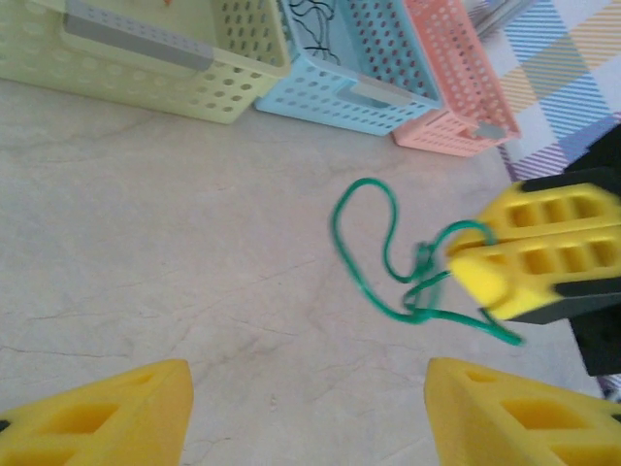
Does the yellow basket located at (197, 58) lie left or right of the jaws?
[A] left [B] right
[A]
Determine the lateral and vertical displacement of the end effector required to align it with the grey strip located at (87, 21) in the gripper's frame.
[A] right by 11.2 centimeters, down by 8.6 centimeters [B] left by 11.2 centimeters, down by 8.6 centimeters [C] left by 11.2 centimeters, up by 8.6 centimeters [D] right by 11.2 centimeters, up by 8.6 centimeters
[C]
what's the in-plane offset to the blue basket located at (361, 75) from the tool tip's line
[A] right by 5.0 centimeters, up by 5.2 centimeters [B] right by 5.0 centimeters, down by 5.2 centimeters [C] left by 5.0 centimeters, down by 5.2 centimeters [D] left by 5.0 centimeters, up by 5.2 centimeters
[A]
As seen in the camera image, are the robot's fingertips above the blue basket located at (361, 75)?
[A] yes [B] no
[B]
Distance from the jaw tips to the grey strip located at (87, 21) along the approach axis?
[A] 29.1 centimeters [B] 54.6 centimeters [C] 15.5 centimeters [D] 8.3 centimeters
[C]
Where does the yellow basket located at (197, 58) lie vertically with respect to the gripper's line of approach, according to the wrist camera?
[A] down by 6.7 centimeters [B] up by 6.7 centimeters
[B]
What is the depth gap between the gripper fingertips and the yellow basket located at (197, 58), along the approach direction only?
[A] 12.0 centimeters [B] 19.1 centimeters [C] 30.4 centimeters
[B]
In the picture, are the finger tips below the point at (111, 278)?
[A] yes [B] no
[A]
